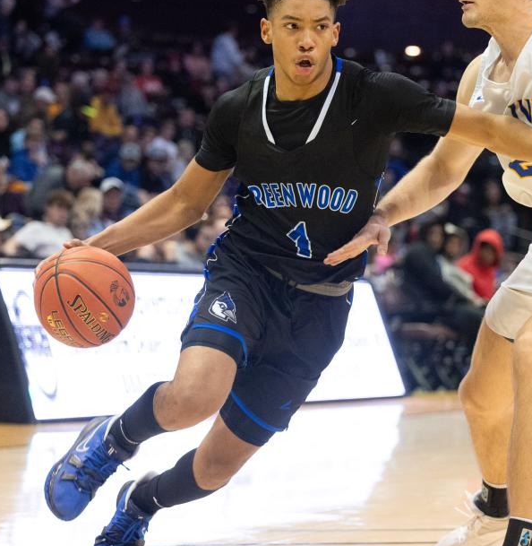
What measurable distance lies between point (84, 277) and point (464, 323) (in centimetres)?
712

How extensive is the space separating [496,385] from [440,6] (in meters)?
21.1

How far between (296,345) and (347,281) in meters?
0.26

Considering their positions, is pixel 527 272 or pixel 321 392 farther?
pixel 321 392

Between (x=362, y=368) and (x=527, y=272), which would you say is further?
(x=362, y=368)

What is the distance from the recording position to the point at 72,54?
18.7 meters

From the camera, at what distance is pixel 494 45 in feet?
13.7

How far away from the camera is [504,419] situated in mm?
4293

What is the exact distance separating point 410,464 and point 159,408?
318 cm

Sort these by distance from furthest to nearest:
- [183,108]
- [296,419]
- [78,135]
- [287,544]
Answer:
[183,108] → [78,135] → [296,419] → [287,544]

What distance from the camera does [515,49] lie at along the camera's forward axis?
4067mm

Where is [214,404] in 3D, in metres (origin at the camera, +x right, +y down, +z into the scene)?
(-0.15, 0.38, 3.84)

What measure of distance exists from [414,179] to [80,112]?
37.2 ft

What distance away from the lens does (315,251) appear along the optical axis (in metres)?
4.06

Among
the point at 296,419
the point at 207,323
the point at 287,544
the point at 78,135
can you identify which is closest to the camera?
the point at 207,323

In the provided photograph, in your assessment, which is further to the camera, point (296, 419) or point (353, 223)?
point (296, 419)

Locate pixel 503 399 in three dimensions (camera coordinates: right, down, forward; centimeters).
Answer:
(76, 41, 424)

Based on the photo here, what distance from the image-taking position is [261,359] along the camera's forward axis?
412cm

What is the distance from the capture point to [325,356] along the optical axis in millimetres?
4138

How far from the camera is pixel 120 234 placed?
14.0 ft

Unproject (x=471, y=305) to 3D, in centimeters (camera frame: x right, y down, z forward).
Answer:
(172, 27, 1102)

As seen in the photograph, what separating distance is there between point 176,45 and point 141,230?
17704 millimetres

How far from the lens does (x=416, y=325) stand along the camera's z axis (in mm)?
10841
